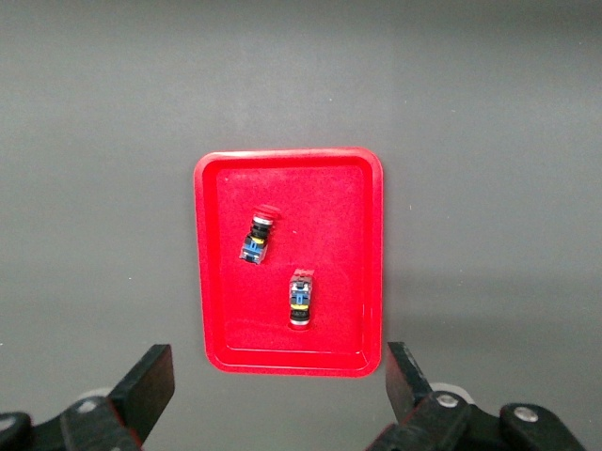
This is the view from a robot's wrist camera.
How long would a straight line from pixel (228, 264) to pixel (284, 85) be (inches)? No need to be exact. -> ~11 in
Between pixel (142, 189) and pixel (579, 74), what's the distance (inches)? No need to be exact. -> ~25 in
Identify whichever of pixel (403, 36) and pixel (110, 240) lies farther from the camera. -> Pixel (110, 240)
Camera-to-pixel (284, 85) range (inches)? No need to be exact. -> ~20 in
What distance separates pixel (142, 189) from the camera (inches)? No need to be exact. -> ~22 in
